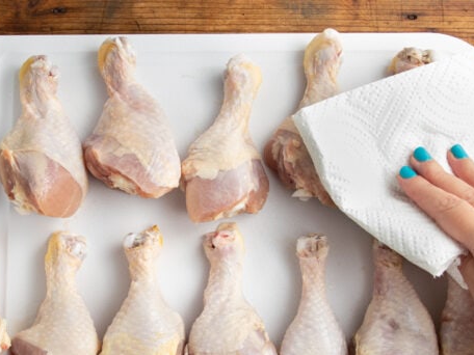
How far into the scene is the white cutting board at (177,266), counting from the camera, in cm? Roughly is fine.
In camera coordinates, the white cutting board at (177,266) has a depth of 74 cm.
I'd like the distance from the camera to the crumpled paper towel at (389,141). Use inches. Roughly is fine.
Along the camera's viewing axis, the crumpled paper towel at (389,141) is 28 in out.
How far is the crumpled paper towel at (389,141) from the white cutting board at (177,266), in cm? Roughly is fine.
The real-world distance between the crumpled paper towel at (389,141) and the white cutting board at (177,266) is approximately 17 cm.
